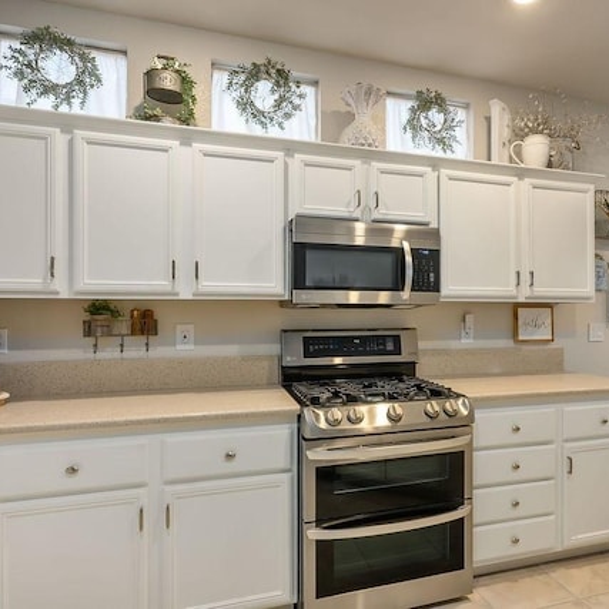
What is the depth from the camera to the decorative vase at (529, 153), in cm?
295.9
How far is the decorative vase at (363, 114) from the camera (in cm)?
263.5
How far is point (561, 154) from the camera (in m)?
3.07
